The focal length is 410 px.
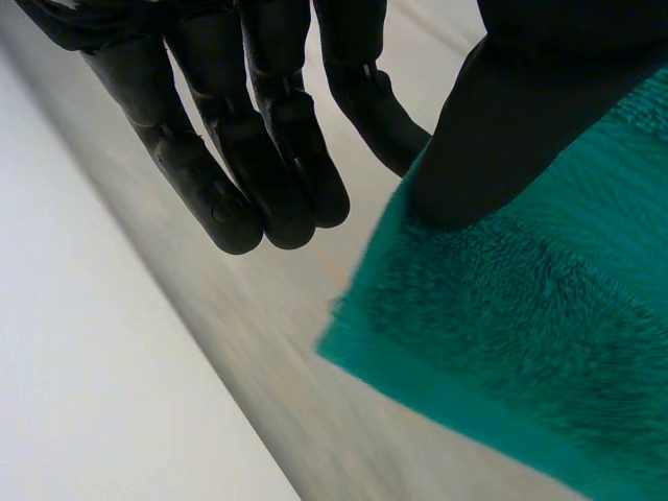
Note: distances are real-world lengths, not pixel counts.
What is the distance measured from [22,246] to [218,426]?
0.37 metres

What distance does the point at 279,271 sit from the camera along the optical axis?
0.52 meters

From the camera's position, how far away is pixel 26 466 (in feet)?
1.62

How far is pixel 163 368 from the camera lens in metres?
0.52

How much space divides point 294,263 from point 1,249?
0.41 metres

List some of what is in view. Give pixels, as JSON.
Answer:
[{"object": "towel", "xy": [521, 346]}]

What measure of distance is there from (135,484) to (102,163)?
43.2 centimetres

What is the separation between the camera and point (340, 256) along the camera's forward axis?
506mm

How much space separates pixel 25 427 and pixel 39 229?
26.1 centimetres

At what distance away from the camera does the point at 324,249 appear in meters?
0.51

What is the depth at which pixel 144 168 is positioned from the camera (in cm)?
57.9

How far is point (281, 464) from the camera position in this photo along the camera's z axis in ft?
1.60

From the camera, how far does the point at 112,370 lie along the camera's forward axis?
20.73 inches

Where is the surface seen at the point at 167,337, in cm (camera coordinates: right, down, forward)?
(-21.8, 10.9, 53.0)

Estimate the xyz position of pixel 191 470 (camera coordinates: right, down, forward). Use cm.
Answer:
(-17.4, 26.3, 49.3)
